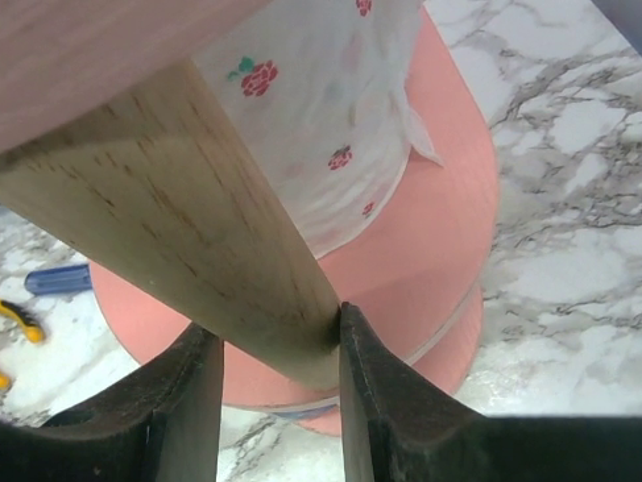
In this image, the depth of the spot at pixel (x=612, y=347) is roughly 34.2 cm.
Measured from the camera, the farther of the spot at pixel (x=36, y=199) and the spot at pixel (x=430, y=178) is the spot at pixel (x=430, y=178).
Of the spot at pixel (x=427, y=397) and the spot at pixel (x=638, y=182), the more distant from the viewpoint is the spot at pixel (x=638, y=182).
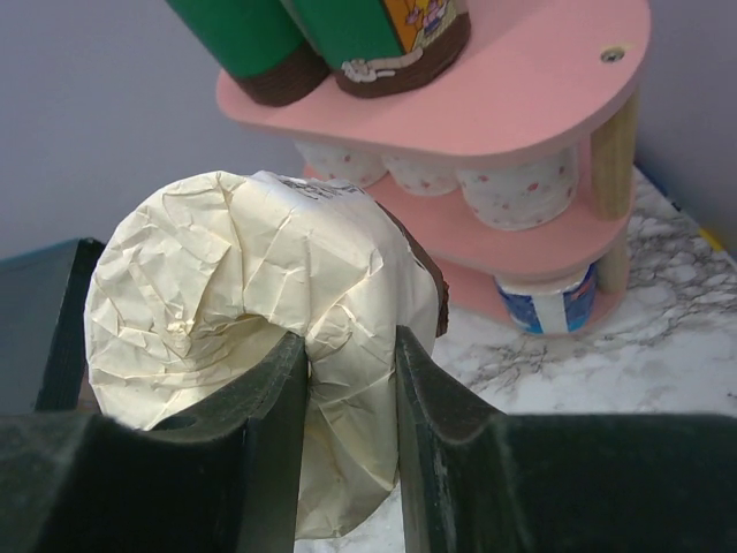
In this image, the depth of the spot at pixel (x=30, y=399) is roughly 45.2 cm.
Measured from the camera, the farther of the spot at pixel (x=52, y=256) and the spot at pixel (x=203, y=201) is the spot at pixel (x=52, y=256).
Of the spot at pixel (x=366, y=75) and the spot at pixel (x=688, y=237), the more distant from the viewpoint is the spot at pixel (x=688, y=237).
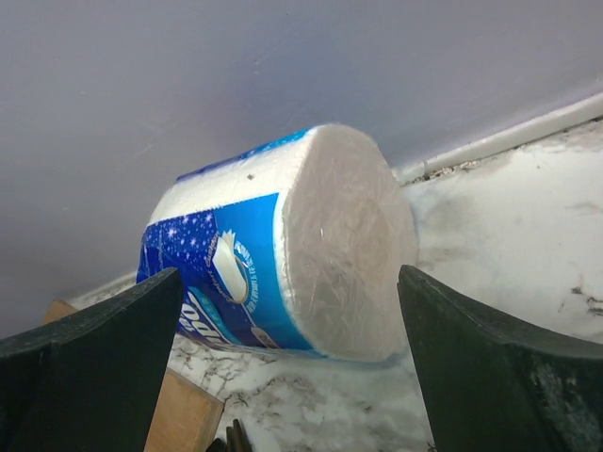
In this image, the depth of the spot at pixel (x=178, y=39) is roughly 17.7 cm.
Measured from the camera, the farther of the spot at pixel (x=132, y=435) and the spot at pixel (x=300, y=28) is the spot at pixel (x=300, y=28).
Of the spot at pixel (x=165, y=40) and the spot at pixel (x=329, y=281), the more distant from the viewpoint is the spot at pixel (x=165, y=40).
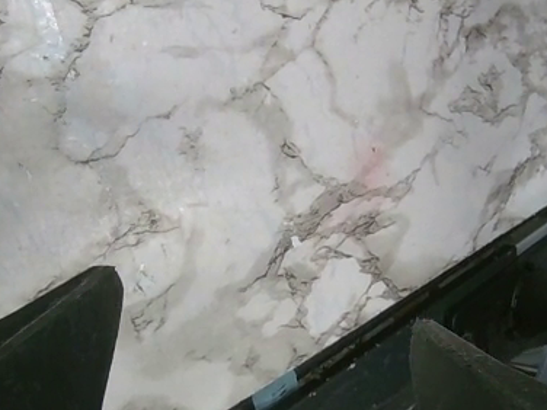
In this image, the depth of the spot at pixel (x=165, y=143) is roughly 26.7 cm.
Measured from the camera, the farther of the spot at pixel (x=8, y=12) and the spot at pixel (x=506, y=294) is the spot at pixel (x=506, y=294).
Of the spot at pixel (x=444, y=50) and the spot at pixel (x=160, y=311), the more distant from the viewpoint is the spot at pixel (x=444, y=50).
